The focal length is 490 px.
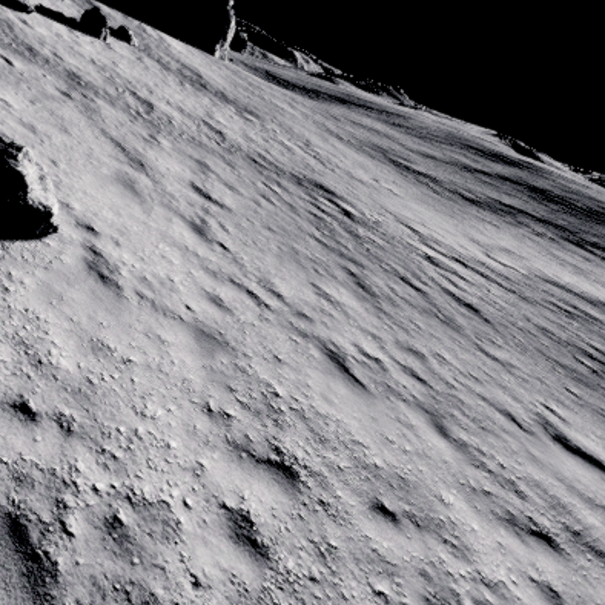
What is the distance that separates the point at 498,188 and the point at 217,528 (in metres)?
49.6

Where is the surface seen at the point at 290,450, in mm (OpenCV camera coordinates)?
(-168, 1751, 5899)

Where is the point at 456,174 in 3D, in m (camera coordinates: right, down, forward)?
(13.82, -11.85, 47.36)

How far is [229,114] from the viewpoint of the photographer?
26.5m

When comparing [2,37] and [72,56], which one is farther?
[72,56]

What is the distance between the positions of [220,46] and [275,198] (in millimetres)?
38626

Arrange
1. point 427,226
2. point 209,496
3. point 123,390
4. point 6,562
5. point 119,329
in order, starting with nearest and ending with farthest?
point 6,562 → point 209,496 → point 123,390 → point 119,329 → point 427,226

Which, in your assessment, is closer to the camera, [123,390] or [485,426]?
[123,390]

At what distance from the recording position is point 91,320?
18.8ft

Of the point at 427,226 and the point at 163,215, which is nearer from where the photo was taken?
the point at 163,215

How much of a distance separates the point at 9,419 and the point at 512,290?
19.7m

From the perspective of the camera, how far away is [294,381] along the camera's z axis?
7.22m

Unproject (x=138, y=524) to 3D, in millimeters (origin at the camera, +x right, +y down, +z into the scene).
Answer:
(-1374, 1848, 3980)

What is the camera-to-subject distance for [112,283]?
6650 millimetres

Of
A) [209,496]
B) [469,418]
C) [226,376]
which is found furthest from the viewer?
[469,418]

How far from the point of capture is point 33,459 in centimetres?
384

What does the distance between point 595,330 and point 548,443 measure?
12.2 metres

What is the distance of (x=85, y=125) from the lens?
1166 centimetres

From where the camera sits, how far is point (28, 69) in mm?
12886

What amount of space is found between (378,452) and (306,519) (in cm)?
202

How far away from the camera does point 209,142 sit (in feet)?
58.8

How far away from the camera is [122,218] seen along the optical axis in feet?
27.9

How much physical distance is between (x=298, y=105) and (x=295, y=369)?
142 ft
